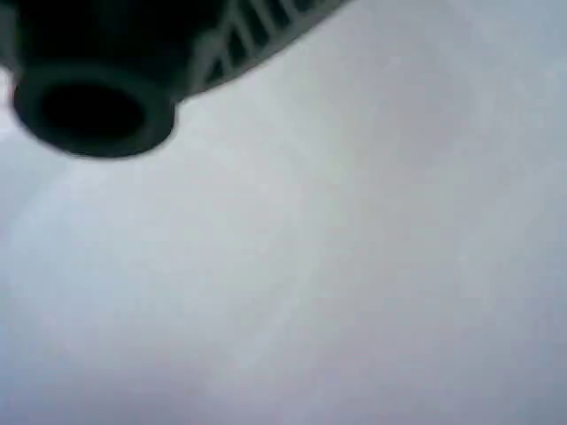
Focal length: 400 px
The estimated depth of point [372, 47] from the camera is 18 centimetres.
The z-distance from the camera to point [89, 210] is 21 centimetres.
For point [396, 365] versus point [489, 157], closer to the camera is point [489, 157].
The actual distance between point [102, 299] and point [182, 209] is close to 8 centimetres.
The depth of point [510, 172] is 20 centimetres.
